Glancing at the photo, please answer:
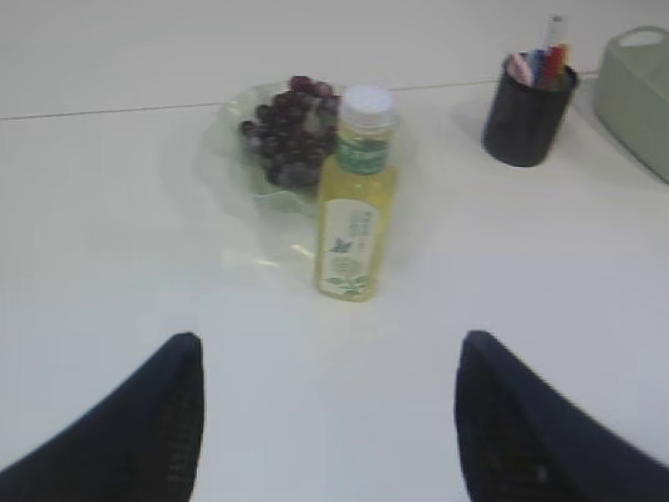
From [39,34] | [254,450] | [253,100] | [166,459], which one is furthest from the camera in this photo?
[39,34]

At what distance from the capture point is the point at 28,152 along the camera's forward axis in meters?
0.670

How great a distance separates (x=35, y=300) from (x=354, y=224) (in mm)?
292

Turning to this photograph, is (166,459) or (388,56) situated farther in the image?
(388,56)

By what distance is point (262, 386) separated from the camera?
1.658 feet

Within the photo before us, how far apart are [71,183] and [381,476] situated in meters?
0.430

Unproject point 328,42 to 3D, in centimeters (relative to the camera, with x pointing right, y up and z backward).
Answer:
(-0.9, 30.5, -88.3)

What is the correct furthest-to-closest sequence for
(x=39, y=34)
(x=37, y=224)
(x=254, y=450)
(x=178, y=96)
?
(x=39, y=34), (x=178, y=96), (x=37, y=224), (x=254, y=450)

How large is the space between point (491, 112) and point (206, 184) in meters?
0.344

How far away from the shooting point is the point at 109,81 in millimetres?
775

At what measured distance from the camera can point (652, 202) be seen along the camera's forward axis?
69.9cm

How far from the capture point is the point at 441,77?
2.770ft

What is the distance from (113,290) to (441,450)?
31.3 cm

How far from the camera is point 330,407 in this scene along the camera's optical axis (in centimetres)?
49.9

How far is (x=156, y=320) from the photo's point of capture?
21.20 inches

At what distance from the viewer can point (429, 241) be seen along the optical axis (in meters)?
0.631

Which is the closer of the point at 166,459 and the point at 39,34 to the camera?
the point at 166,459

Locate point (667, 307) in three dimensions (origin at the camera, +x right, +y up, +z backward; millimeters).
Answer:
(315, -52, -597)

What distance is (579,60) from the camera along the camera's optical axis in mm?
903

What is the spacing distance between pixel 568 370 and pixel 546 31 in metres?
0.625

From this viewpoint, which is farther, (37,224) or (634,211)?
(634,211)

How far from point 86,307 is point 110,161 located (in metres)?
0.200

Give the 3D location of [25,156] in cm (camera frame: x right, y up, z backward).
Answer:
(-34.0, 10.4, -66.7)
